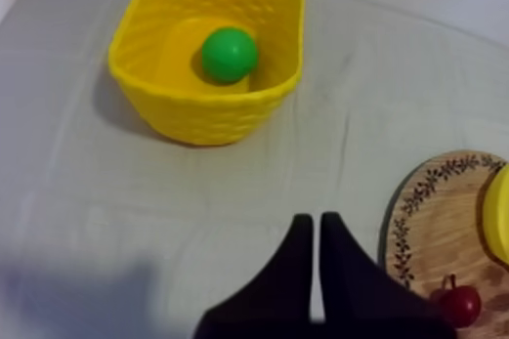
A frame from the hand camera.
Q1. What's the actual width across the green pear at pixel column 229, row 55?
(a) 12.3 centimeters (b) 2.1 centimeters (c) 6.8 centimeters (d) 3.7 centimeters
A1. (c) 6.8 centimeters

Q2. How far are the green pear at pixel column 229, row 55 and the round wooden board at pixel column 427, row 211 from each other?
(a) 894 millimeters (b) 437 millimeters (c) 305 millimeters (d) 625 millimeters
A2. (c) 305 millimeters

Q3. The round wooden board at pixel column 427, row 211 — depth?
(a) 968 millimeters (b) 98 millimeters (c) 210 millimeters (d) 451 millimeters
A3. (d) 451 millimeters

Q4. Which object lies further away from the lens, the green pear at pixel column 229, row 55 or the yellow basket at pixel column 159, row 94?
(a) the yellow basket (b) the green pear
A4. (b) the green pear

